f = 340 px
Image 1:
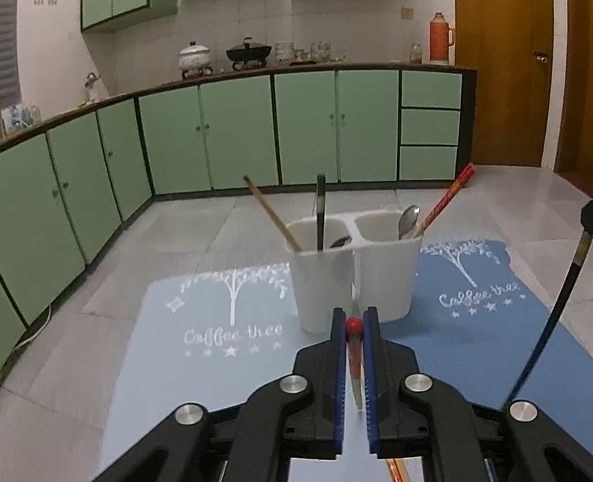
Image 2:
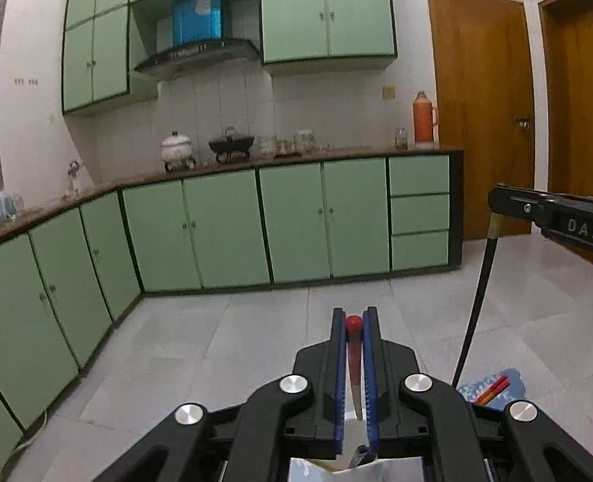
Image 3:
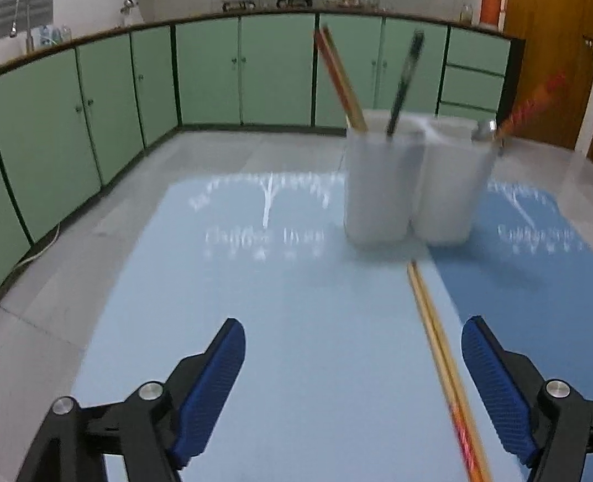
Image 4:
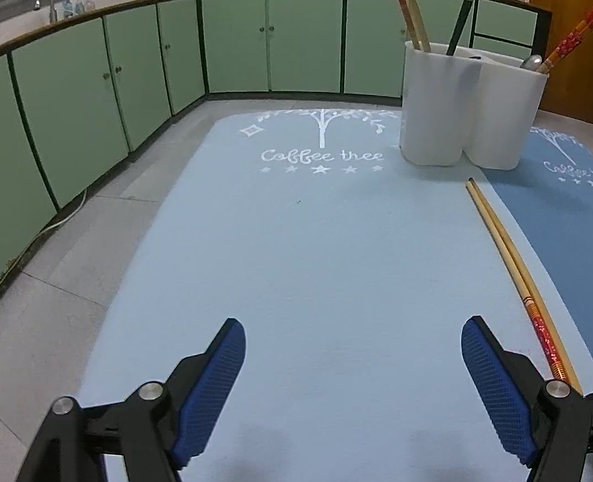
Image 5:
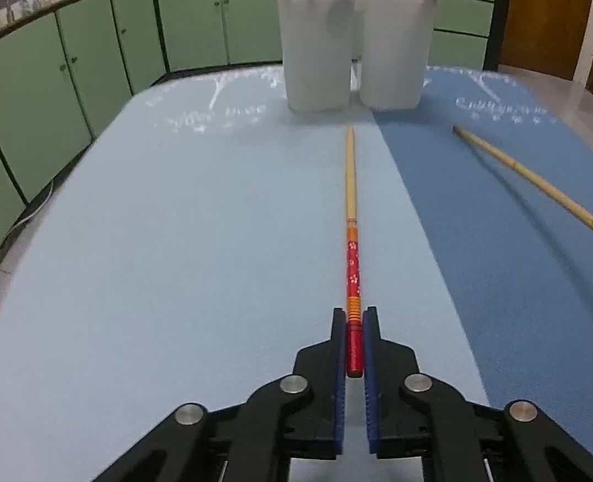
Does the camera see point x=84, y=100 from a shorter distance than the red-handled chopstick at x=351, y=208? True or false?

false

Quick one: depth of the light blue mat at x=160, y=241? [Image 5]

Measured from the camera, the light blue mat at x=160, y=241 is 21.9 centimetres away.

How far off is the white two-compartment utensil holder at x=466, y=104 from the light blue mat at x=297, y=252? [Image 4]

A string stretched from the light blue mat at x=297, y=252 to the white two-compartment utensil holder at x=466, y=104 would measure 21.8 centimetres.

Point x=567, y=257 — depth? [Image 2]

The range from the camera to point x=567, y=257 is 186.9 centimetres.

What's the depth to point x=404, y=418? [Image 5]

Point x=404, y=418 lies at roughly 6.7 centimetres from the camera.

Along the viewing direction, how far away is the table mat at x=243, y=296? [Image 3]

The distance between the camera and the table mat at x=243, y=296 comes out to 29.7 centimetres.

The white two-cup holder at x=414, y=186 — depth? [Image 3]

From where the picture was taken, the white two-cup holder at x=414, y=186 is about 30.9 centimetres away.

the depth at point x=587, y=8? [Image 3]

Point x=587, y=8 has a depth from the camera of 133.5 centimetres.

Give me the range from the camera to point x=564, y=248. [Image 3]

Looking through the camera, point x=564, y=248 is about 32.7 centimetres away.

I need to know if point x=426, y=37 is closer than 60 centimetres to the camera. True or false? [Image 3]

false

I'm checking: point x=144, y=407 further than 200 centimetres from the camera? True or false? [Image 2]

false

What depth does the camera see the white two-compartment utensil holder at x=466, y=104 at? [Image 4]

The range from the camera to the white two-compartment utensil holder at x=466, y=104 is 28.1 centimetres.

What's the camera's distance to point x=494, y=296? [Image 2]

The z-distance from the camera to point x=494, y=296 is 162.7 centimetres.

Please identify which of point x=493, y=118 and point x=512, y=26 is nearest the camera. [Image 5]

Weighing point x=493, y=118 against point x=512, y=26 for camera distance, the nearer is point x=493, y=118.

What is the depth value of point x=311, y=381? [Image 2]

The camera is separated from point x=311, y=381 by 7.9 centimetres.

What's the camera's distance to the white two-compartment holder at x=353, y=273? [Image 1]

The camera sees the white two-compartment holder at x=353, y=273 at a depth of 37.1 centimetres.

